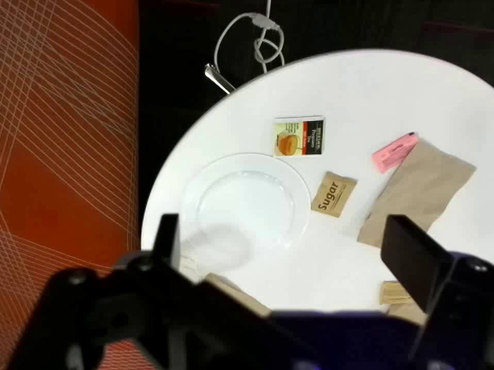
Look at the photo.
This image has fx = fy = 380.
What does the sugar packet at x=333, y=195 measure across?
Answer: I'd estimate 46 mm.
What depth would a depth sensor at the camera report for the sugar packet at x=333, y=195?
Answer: 537 mm or so.
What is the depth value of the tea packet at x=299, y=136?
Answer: I'd say 496 mm.
